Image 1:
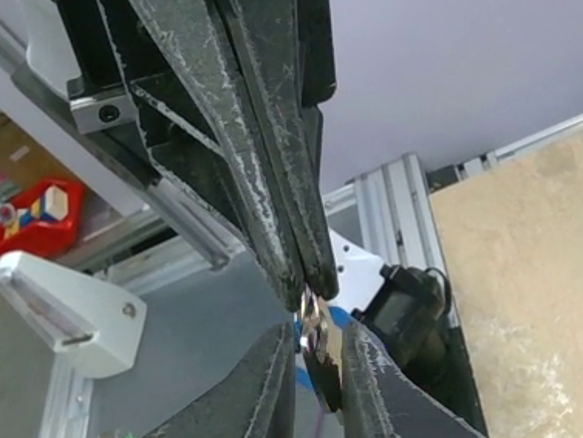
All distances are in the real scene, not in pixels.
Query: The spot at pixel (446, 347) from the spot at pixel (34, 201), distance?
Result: Around 875 mm.
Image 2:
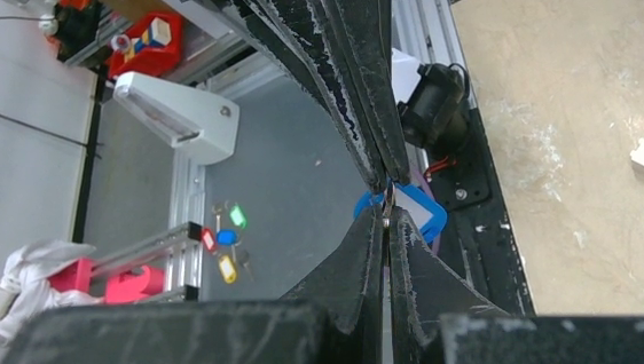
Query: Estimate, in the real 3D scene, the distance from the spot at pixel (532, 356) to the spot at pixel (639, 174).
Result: Around 563 mm.
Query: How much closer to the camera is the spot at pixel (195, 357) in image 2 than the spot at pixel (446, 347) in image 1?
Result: 629 mm.
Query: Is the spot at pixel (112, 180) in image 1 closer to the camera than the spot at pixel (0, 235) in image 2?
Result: Yes.
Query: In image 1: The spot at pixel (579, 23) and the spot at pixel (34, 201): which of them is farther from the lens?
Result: The spot at pixel (34, 201).
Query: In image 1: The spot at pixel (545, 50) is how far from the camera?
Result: Around 753 mm.
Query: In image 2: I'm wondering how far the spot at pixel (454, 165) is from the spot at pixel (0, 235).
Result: Around 2372 mm.
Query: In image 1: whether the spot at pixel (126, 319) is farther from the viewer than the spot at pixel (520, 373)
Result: Yes.
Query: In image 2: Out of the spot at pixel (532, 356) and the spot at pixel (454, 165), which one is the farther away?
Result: The spot at pixel (454, 165).
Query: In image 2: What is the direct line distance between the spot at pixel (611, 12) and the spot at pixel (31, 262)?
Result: Around 992 mm.
